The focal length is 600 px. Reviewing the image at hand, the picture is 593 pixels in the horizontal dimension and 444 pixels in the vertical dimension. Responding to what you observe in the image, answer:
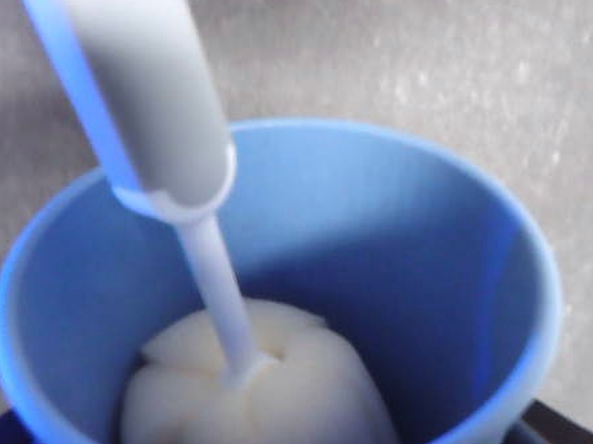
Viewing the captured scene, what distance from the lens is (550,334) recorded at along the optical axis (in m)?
0.08

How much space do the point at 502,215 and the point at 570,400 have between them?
53.8 cm

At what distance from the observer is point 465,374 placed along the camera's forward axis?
0.11 meters

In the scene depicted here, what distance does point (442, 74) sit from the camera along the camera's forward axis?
0.28 m

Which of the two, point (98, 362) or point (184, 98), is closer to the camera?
point (184, 98)

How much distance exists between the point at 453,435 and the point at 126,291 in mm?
66

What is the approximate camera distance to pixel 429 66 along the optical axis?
10.78 inches

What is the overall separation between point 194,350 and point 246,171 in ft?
0.12

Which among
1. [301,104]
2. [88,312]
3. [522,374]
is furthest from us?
[301,104]

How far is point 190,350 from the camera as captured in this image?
0.11 meters

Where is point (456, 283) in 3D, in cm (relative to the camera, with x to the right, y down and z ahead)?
(2.8, 1.1, 10.8)

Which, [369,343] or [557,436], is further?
[369,343]

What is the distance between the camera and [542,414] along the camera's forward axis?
8.8 cm

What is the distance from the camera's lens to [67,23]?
0.07 meters

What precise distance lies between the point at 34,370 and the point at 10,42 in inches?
4.25

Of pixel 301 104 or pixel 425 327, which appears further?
pixel 301 104

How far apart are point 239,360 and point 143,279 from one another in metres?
0.02

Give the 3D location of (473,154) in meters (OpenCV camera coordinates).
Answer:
(0.093, -0.036, 0.321)

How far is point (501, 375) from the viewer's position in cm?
8.9

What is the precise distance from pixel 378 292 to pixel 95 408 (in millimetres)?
59

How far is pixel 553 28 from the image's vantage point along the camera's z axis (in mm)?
342

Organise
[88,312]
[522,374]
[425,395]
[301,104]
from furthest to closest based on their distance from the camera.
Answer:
[301,104] → [425,395] → [88,312] → [522,374]

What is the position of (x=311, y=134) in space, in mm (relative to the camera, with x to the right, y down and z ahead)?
(3, -16, 113)
